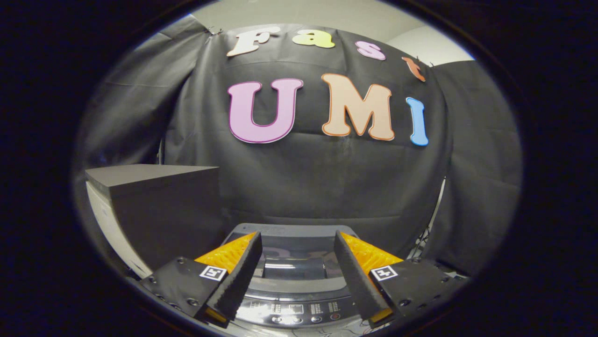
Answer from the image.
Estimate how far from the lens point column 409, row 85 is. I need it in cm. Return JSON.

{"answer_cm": 53.6}

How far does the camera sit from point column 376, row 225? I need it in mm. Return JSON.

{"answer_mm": 603}

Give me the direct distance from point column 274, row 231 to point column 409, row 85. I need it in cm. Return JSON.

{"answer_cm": 100.9}

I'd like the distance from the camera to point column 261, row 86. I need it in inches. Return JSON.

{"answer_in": 19.9}

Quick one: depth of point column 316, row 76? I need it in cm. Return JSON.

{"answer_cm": 50.8}

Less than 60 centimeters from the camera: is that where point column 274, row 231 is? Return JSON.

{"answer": true}

